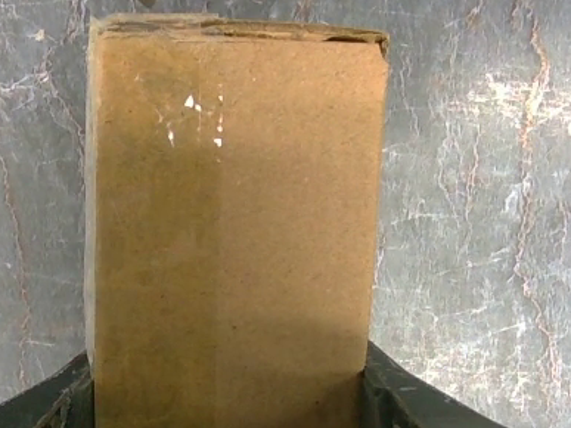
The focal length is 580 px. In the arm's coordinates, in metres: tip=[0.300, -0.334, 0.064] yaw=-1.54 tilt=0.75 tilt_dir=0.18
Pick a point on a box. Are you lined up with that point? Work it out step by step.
Box: pixel (236, 132)
Where the gripper would land, going straight down: (231, 342)
Offset right in the picture ≈ 0.007 m
Offset up in the picture ≈ 0.048 m
Picture right, in the arm's axes = (cos(yaw), sin(yaw)) = (cos(-1.54), sin(-1.54)) = (0.031, -1.000)
Picture up, in the arm's axes = (-sin(yaw), cos(yaw)) = (1.000, 0.031)
Move = offset right · picture right + offset up · picture up = 0.007 · (0.031, -1.000) + 0.048 · (1.000, 0.031) = (0.048, -0.006) m
Goal = tip + move = (0.300, -0.334) + (0.048, -0.006) = (0.348, -0.340) m
Distance to move = √(0.048² + (-0.006)²) = 0.048 m
Lined up (within 0.02 m)? 0.048 ≥ 0.02, so no
